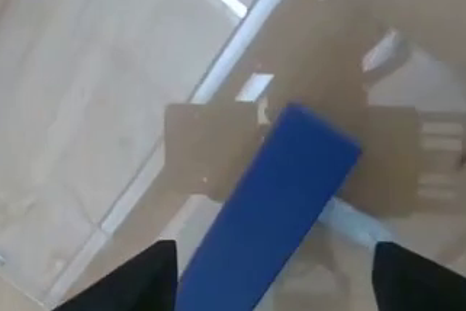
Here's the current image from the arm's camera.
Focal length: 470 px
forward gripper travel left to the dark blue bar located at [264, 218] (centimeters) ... 2.5
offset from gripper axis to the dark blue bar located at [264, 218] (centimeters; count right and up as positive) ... [-0.1, 0.2]
